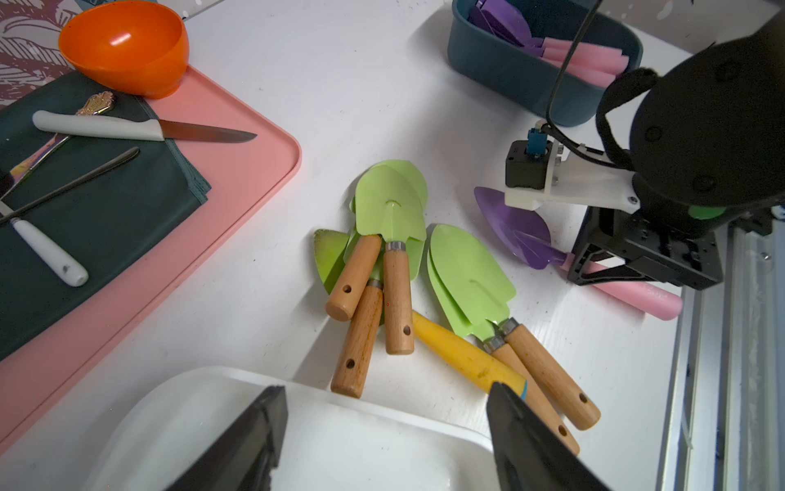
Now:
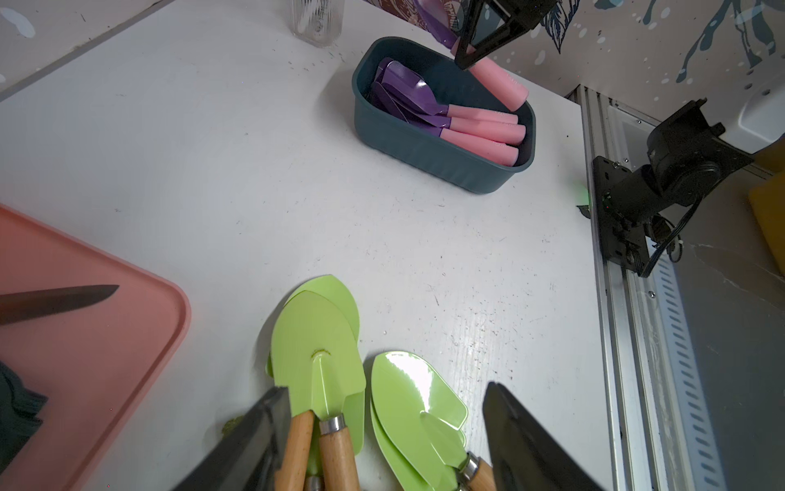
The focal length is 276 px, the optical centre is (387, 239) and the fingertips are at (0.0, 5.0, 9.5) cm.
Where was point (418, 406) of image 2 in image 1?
[469, 271]
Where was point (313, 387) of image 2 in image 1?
[384, 221]
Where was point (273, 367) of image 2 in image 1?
[355, 206]
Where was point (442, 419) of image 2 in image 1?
[489, 289]
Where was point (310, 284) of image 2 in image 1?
[389, 163]
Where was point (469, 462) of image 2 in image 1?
[509, 322]
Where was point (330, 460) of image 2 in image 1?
[391, 266]
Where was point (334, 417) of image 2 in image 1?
[397, 242]
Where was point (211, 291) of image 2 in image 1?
[316, 152]
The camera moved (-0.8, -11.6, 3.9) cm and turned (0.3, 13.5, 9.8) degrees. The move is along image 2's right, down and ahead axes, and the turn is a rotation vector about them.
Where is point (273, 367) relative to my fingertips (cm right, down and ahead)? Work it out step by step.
Same point in image 1: (355, 206)
Lens distortion: small
Corrected for the turn = (355, 206) rotated by (-0.3, -13.5, -9.8) degrees = (281, 218)
Disparity in y = 218 − 367 = -149 px
Pixels from centre = 218 − 239 = -21 px
Depth = (focal length × move down − pixels from centre × move ahead) / disparity = (276 × (-11.6) − (-21) × 3.9) / (-149) = (-3201.6 − (-81.9)) / (-149) = -3119.7 / (-149) = 20.9 cm
Right of the camera ≈ -8.7 cm
Down from the camera ≈ 9.1 cm
From the fingertips = (right, down, depth) − fingertips = (-8.7, 9.1, 20.9) − (0.0, 5.0, 9.5) = (-8.7, 4.1, 11.4) cm
Between the fingers? no
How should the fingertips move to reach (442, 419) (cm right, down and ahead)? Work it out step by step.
Same point in image 1: (489, 289)
Lens distortion: small
Corrected for the turn = (489, 289) rotated by (-0.3, -13.5, -9.8) degrees = (427, 276)
Disparity in y = 276 − 419 = -143 px
Pixels from centre = 276 − 239 = 37 px
Depth = (focal length × move down − pixels from centre × move ahead) / disparity = (276 × (-11.6) − 37 × 3.9) / (-143) = (-3201.6 − 144.3) / (-143) = -3345.9 / (-143) = 23.4 cm
Right of the camera ≈ 4.6 cm
Down from the camera ≈ 14.3 cm
From the fingertips = (right, down, depth) − fingertips = (4.6, 14.3, 23.4) − (0.0, 5.0, 9.5) = (4.6, 9.3, 13.9) cm
Between the fingers? no
